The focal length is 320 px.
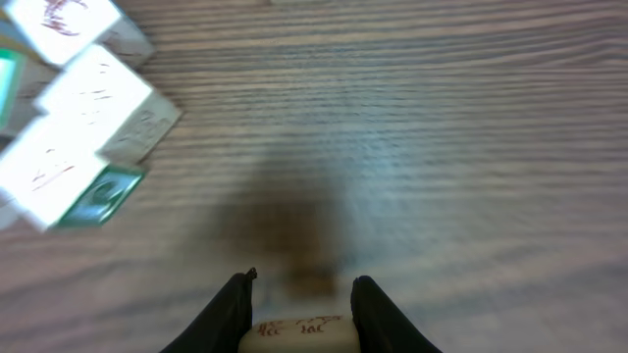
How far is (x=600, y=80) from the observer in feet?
0.466

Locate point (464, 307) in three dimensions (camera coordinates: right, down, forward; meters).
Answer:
(0.065, 0.056, 0.133)

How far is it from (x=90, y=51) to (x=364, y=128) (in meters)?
0.110

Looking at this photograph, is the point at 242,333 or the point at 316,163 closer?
the point at 242,333

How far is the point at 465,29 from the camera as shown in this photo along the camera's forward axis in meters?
0.145

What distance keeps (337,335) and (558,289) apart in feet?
0.377

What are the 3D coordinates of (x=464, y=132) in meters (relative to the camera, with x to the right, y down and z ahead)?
(0.068, -0.019, 0.141)

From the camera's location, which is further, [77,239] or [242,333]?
[77,239]

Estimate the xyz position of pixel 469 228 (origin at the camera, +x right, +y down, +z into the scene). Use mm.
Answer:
(68, 23, 136)

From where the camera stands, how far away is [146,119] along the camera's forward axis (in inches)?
4.83

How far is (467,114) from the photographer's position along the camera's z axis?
14.1 cm

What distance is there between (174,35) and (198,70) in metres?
0.021

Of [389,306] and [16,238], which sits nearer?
[389,306]

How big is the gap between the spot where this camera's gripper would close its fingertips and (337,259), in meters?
0.043

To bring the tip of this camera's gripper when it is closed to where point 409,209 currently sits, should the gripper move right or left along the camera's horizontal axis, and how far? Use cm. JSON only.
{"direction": "right", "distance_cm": 4.3}

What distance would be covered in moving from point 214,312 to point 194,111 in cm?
10.0

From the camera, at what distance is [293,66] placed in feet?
0.475

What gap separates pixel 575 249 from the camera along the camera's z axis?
5.31 inches

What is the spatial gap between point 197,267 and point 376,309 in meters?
0.092

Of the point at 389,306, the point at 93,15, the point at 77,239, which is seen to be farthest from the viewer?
the point at 77,239

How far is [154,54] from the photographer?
0.146 m

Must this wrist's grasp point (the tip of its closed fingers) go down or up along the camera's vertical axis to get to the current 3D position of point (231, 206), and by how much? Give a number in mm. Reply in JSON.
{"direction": "up", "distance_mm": 21}

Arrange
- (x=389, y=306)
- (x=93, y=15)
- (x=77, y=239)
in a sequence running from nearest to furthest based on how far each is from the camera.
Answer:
(x=389, y=306) → (x=93, y=15) → (x=77, y=239)

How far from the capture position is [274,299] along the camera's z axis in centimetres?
13.5

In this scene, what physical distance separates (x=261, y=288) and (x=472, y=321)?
0.295 feet

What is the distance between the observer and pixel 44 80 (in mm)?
124

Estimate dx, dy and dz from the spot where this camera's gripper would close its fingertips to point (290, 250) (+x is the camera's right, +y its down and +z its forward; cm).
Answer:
(-0.8, -0.2, 4.2)
